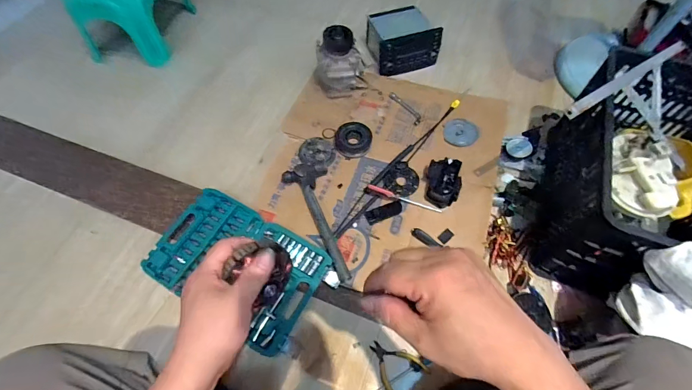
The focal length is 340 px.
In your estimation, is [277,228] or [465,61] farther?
[465,61]

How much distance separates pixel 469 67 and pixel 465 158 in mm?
444

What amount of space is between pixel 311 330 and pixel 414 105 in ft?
2.415

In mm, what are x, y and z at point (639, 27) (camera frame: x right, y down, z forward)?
(951, -544, 1092)

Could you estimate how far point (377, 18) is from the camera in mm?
1126

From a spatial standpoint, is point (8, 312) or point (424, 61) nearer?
point (8, 312)

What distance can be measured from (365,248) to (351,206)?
0.402 feet

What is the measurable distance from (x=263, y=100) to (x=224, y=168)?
0.949 ft

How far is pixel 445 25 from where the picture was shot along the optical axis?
1325 mm

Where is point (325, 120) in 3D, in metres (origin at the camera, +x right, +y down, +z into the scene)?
(-0.063, -0.226, 1.025)

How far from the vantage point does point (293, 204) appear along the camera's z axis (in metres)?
0.887

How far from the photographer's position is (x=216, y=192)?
2.926ft

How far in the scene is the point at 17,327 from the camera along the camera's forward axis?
2.422ft

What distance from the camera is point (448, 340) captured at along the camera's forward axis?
222 mm

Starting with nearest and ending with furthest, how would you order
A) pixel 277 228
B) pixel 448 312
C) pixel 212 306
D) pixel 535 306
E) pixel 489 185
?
pixel 448 312 → pixel 212 306 → pixel 535 306 → pixel 277 228 → pixel 489 185

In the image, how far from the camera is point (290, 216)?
87.5 cm

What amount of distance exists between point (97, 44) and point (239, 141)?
71.8 centimetres

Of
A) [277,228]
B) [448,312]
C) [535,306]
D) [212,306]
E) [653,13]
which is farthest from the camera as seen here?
[653,13]

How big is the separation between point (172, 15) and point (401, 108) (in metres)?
1.016

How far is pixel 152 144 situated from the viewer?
1.083m

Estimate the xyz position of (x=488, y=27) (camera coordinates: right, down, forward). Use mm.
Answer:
(547, -644, 1299)

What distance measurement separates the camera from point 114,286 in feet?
2.599
